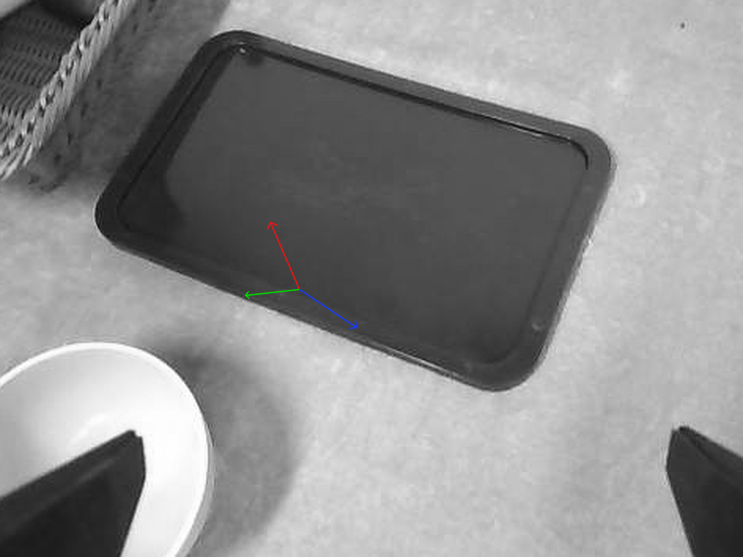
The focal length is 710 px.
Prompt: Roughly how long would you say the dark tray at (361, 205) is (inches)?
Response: 10.8 in

